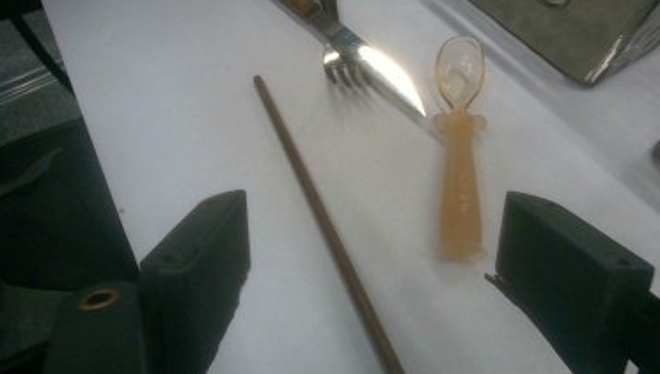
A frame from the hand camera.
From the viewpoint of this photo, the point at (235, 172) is 20.1 cm away.
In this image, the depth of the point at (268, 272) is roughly 17.4 cm.
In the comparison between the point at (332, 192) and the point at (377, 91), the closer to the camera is the point at (332, 192).
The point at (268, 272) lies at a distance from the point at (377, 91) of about 11.9 cm.
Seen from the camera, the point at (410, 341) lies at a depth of 15.7 cm.
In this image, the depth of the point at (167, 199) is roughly 19.6 cm.
